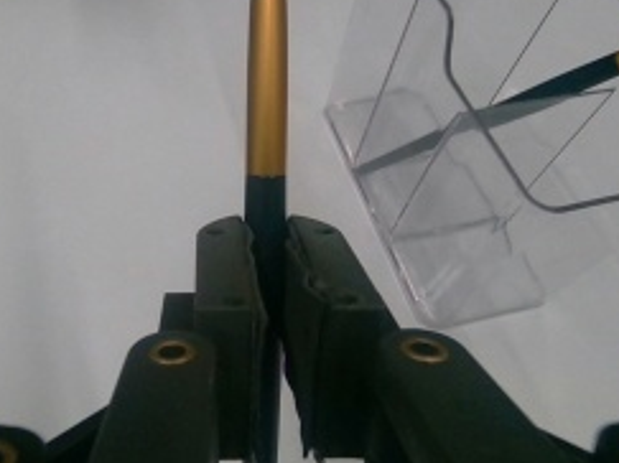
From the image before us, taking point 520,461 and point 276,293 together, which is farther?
point 276,293

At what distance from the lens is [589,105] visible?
20.9 centimetres

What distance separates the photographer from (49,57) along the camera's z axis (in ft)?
0.911

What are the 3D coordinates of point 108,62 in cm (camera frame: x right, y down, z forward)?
(-10.8, -9.1, 28.3)

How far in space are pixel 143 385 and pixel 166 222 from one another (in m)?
0.187

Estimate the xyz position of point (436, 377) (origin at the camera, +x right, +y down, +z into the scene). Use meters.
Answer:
(0.014, 0.016, 0.064)

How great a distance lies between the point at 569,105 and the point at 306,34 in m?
0.161

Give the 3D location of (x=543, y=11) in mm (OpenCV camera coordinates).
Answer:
(84, -81, 218)

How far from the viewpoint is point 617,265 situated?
0.271 metres

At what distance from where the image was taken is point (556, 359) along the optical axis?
0.240 meters

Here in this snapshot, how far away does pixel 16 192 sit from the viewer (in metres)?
0.232

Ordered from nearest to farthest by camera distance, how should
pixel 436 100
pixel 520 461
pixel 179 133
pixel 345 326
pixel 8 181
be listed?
pixel 520 461
pixel 345 326
pixel 436 100
pixel 8 181
pixel 179 133

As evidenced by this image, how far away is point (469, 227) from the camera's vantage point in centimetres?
19.0

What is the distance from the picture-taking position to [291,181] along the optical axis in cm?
26.3

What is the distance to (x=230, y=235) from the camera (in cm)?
8.9

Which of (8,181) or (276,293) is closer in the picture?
(276,293)

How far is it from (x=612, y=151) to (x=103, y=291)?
19.3 centimetres

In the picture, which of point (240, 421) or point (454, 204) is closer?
point (240, 421)

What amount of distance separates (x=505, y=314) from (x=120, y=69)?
219mm

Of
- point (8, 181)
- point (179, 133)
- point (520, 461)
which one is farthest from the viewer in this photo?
point (179, 133)

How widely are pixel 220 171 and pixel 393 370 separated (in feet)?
0.672

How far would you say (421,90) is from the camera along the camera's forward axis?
20.1cm

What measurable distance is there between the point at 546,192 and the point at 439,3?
9.3 centimetres
